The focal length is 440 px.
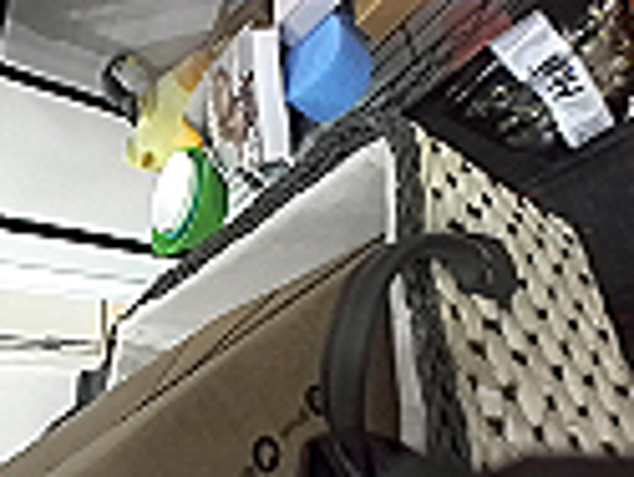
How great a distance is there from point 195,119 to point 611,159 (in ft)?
2.62

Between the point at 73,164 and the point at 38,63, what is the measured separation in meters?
0.34

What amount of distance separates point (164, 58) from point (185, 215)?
39.8cm

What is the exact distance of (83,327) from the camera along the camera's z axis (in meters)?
2.86

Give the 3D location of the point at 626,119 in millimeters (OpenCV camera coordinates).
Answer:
(458, -177, 700)

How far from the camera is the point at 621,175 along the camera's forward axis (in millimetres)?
876

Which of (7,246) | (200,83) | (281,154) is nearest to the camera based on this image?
(281,154)

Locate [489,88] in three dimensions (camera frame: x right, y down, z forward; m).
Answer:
(0.231, -0.202, 0.621)

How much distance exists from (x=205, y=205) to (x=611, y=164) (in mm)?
766

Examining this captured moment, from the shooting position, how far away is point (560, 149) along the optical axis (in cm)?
73.1

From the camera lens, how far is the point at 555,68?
0.62m

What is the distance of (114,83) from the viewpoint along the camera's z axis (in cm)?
86.7

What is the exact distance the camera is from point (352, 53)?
0.54m

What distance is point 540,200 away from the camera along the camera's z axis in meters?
0.97

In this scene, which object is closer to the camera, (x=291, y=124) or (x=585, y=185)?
(x=291, y=124)

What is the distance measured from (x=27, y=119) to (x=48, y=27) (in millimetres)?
275

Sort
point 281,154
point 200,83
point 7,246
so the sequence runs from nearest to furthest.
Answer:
point 281,154, point 200,83, point 7,246

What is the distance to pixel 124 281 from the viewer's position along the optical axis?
5.897ft

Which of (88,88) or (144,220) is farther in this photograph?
(144,220)

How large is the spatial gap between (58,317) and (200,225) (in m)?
2.56

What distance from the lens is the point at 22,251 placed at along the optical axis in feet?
4.84

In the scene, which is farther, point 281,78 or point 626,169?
point 626,169

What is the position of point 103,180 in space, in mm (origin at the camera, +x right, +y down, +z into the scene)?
(-622, -171, 1243)
